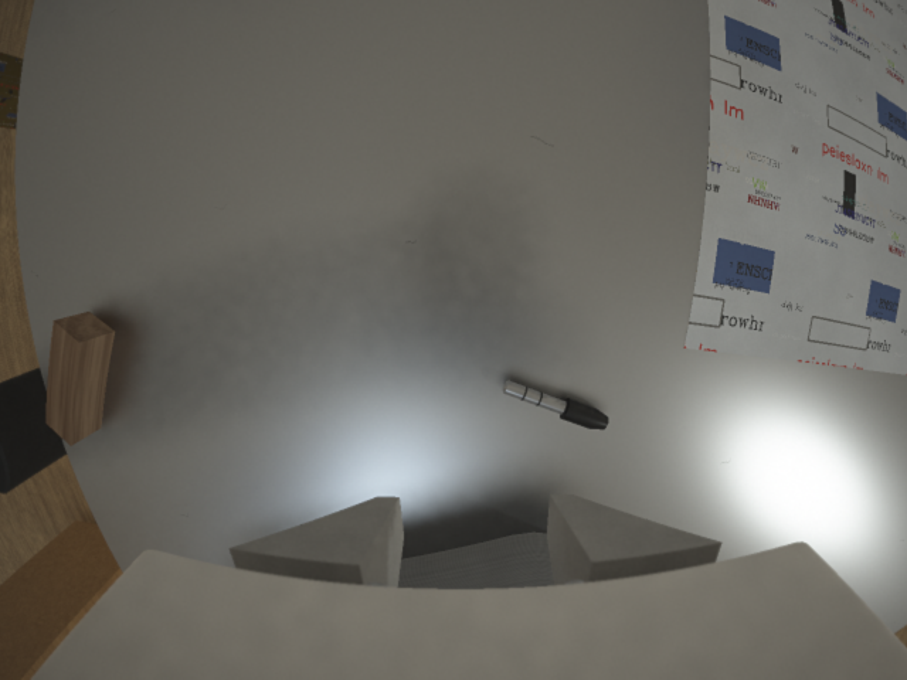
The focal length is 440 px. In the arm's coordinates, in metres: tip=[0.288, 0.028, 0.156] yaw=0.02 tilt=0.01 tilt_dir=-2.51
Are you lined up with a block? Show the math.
Block: at (78, 376)
Going straight down, the gripper lands at: (474, 412)
Offset right in the image ≈ -0.215 m
Offset up in the image ≈ 0.022 m
Image right, in the arm's axes = (cos(yaw), sin(yaw)) = (cos(0.02), sin(0.02)) = (1.000, 0.020)
Image up, in the arm's axes = (-sin(yaw), cos(yaw)) = (-0.020, 1.000)
Move = offset right · image right + offset up · image up = -0.215 · (1.000, 0.020) + 0.022 · (-0.020, 1.000) = (-0.215, 0.018) m
Target = tip + move = (0.288, 0.028) + (-0.215, 0.018) = (0.073, 0.046) m
Distance to move = √((-0.215)² + 0.018²) = 0.216 m
Lined up (within 0.02 m)? 0.216 ≥ 0.02, so no
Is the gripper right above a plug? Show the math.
Plug: at (559, 407)
Going straight down, the gripper lands at: (474, 412)
Offset right in the image ≈ 0.037 m
Offset up in the image ≈ 0.004 m
Image right, in the arm's axes = (cos(yaw), sin(yaw)) = (cos(0.02), sin(0.02)) = (1.000, 0.020)
Image up, in the arm's axes = (-sin(yaw), cos(yaw)) = (-0.020, 1.000)
Move = offset right · image right + offset up · image up = 0.037 · (1.000, 0.020) + 0.004 · (-0.020, 1.000) = (0.037, 0.005) m
Target = tip + move = (0.288, 0.028) + (0.037, 0.005) = (0.325, 0.033) m
Distance to move = √(0.037² + 0.005²) = 0.037 m
Lined up (within 0.02 m)? 0.037 ≥ 0.02, so no
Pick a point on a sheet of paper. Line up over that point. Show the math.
Sheet of paper: at (818, 184)
Going straight down, the gripper lands at: (474, 412)
Offset right in the image ≈ 0.185 m
Offset up in the image ≈ 0.116 m
Image right, in the arm's axes = (cos(yaw), sin(yaw)) = (cos(0.02), sin(0.02)) = (1.000, 0.020)
Image up, in the arm's axes = (-sin(yaw), cos(yaw)) = (-0.020, 1.000)
Move = offset right · image right + offset up · image up = 0.185 · (1.000, 0.020) + 0.116 · (-0.020, 1.000) = (0.183, 0.120) m
Target = tip + move = (0.288, 0.028) + (0.183, 0.120) = (0.471, 0.148) m
Distance to move = √(0.183² + 0.120²) = 0.219 m
Lined up already (within 0.02 m)? 0.219 ≥ 0.02, so no
